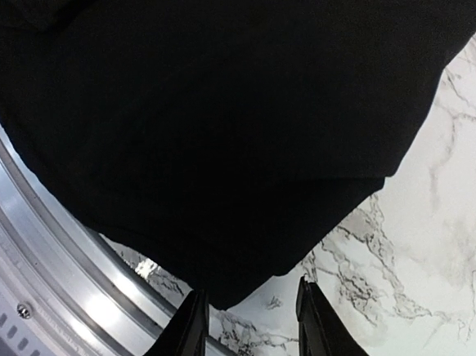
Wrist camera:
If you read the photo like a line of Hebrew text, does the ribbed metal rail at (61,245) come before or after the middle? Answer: after
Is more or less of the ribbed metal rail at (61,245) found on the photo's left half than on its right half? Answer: more
